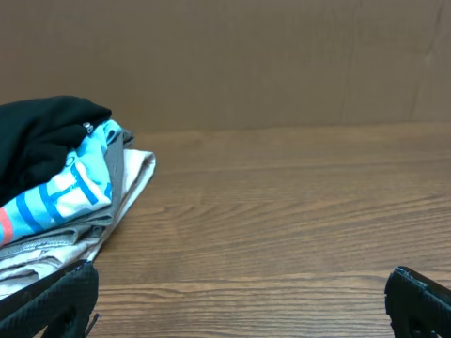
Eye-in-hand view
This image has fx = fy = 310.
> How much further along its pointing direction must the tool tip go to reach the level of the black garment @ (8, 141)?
Approx. 19.8 cm.
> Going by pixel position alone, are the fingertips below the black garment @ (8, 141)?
Yes.
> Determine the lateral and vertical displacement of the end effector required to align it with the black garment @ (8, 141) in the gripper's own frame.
Left by 22.3 cm / down by 2.9 cm.
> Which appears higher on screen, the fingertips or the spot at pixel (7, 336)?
The fingertips.
